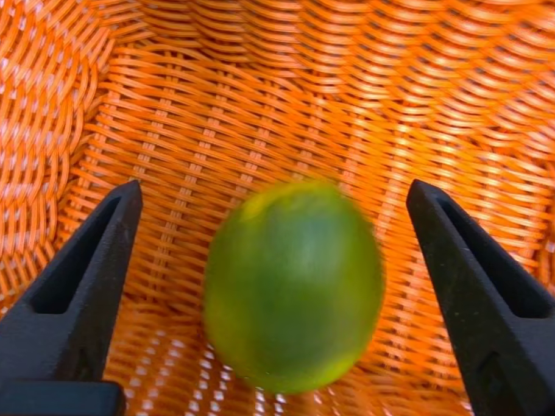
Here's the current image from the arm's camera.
Is it point [427, 334] or point [495, 82] that's closer to the camera?

Point [495, 82]

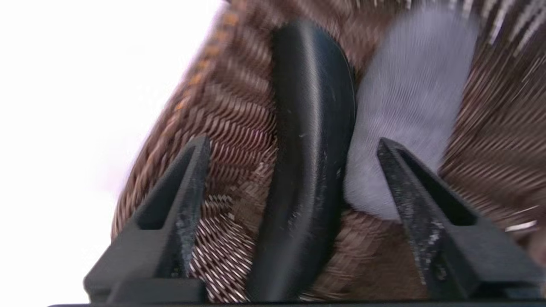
Is it point [509, 281] or point [213, 90] that's closer to the camera?

Point [509, 281]

